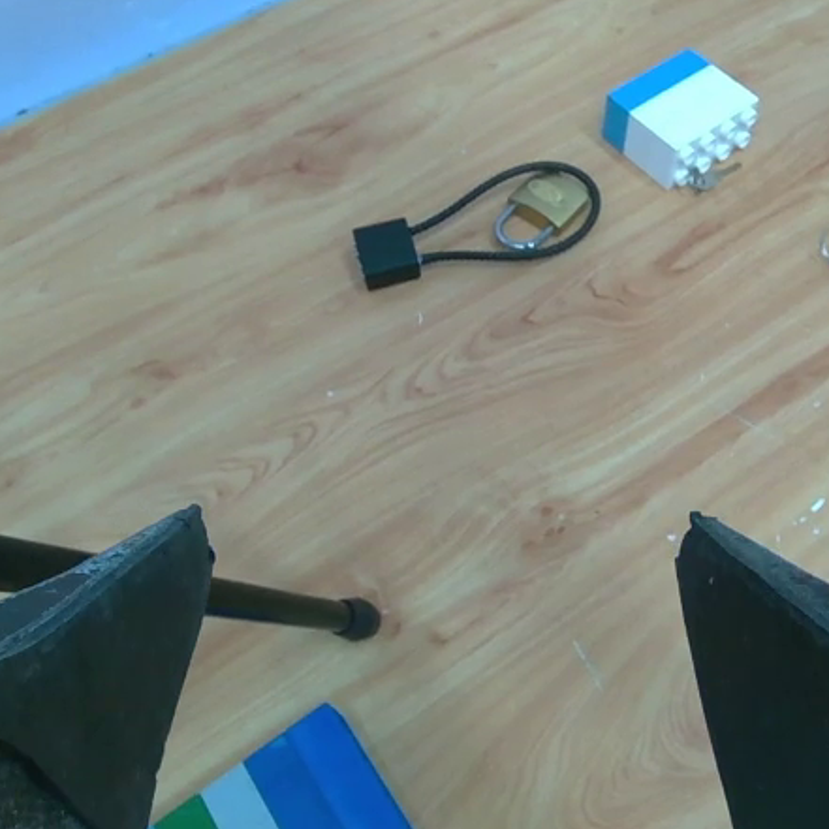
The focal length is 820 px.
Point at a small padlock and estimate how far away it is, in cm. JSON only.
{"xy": [549, 200], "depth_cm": 45.8}
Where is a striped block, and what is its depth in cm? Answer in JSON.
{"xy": [294, 816], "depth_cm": 30.0}
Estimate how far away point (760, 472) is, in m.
0.385
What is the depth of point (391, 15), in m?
0.563
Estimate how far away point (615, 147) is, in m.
0.487
